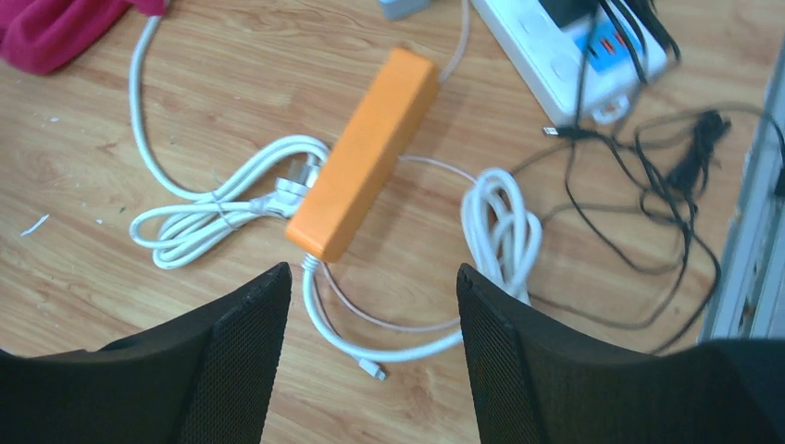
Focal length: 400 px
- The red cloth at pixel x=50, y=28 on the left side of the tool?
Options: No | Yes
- Yes
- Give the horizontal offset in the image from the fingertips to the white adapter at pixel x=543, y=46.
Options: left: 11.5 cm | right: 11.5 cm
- right: 11.5 cm
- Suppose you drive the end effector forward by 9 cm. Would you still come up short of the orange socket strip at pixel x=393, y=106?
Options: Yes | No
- Yes
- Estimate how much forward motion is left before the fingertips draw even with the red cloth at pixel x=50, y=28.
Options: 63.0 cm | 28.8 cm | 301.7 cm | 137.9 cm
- 28.8 cm
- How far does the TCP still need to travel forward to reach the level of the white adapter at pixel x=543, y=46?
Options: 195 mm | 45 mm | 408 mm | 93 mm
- 195 mm
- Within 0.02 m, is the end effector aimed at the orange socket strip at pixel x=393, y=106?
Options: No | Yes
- No
